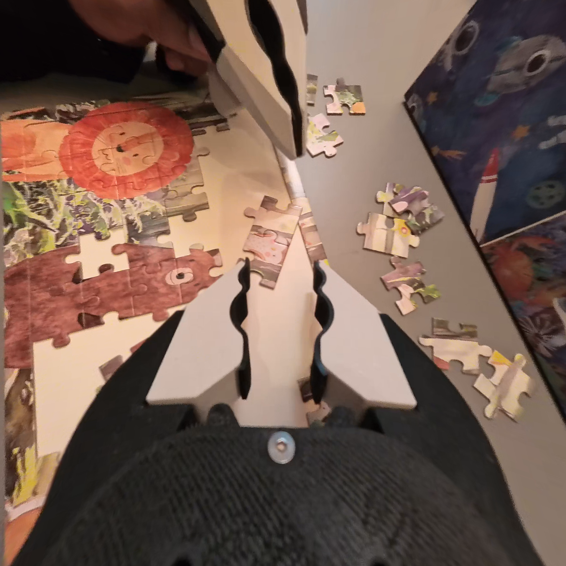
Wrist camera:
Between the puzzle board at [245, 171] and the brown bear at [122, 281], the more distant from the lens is the puzzle board.
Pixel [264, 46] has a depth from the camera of 6 inches.
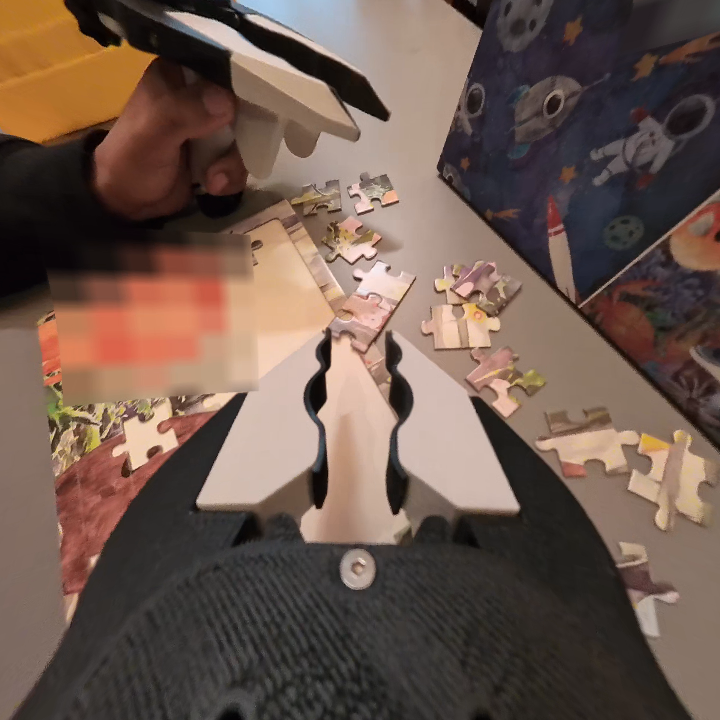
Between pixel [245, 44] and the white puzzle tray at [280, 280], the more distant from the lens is the white puzzle tray at [280, 280].
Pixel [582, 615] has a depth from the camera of 2 inches.
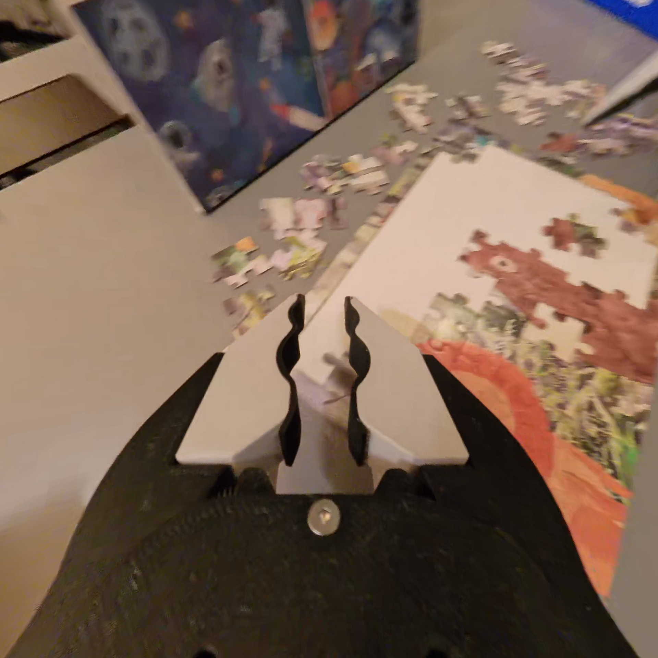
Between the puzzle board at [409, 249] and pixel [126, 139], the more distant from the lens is pixel [126, 139].
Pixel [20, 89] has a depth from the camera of 11 inches.
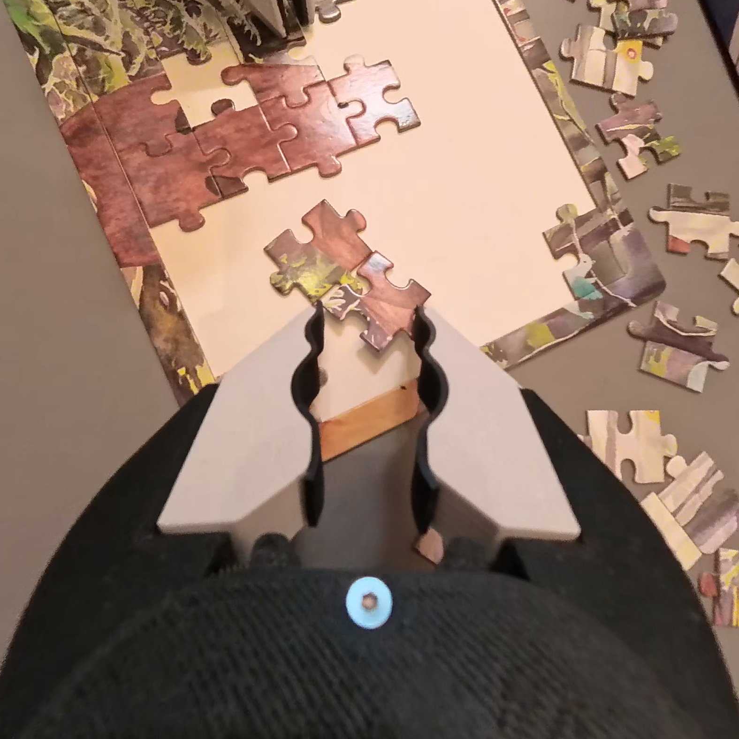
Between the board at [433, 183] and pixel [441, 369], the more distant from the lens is the board at [433, 183].
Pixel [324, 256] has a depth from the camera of 6 inches.
